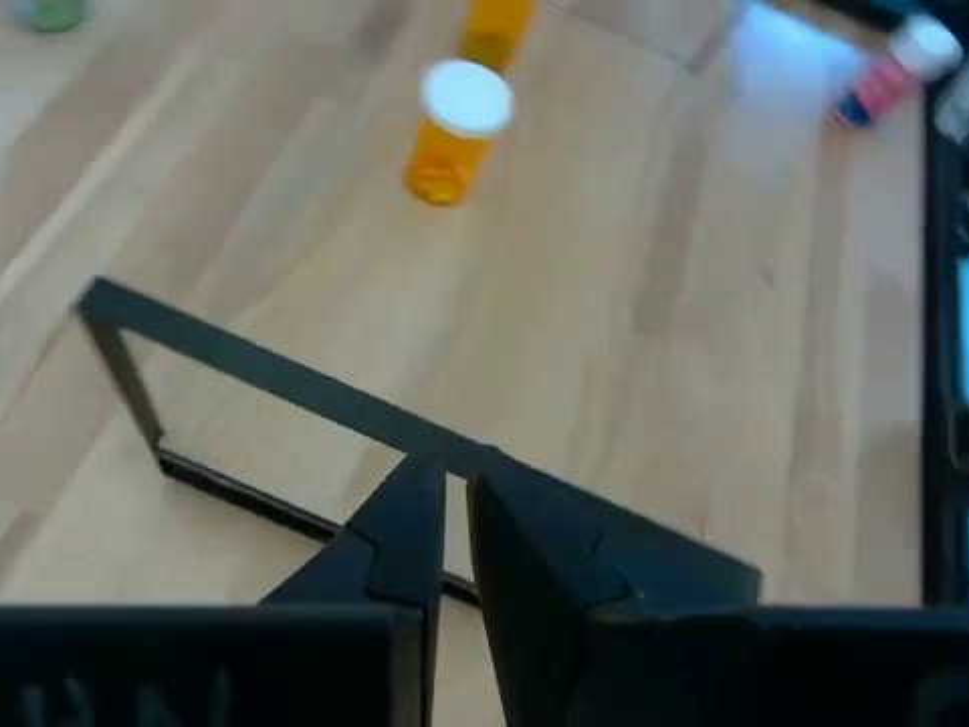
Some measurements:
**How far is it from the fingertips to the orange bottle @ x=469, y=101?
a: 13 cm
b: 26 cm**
b

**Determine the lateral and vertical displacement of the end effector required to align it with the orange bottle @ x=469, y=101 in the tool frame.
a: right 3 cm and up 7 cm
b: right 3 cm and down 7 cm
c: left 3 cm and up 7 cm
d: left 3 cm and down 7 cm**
a

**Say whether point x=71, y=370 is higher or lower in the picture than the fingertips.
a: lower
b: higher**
b

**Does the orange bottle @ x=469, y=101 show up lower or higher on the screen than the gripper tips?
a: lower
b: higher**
b

